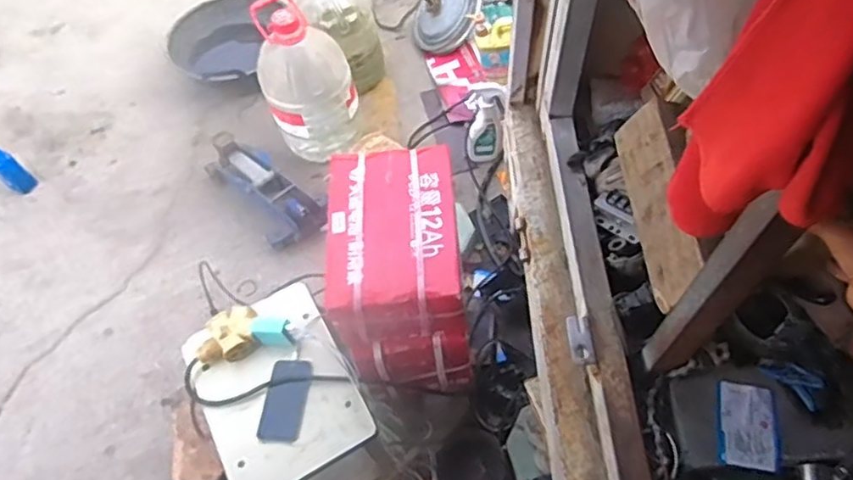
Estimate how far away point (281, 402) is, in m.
1.094
